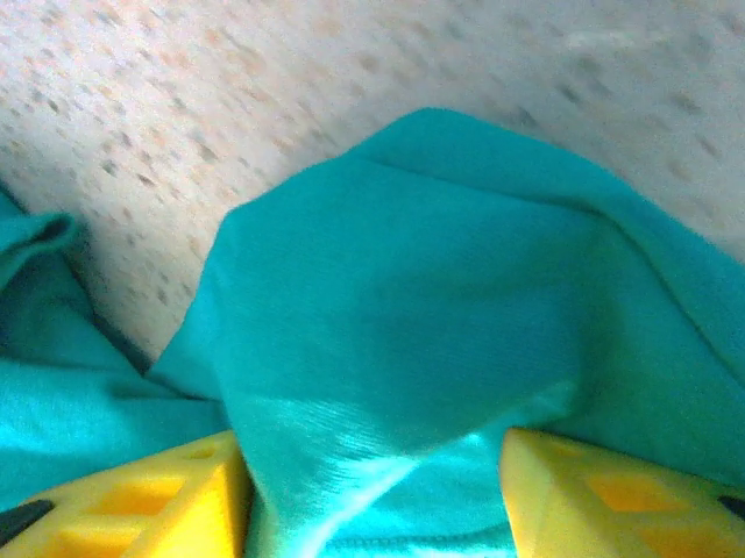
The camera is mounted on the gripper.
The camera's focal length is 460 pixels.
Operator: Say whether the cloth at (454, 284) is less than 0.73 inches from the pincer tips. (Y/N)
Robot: N.
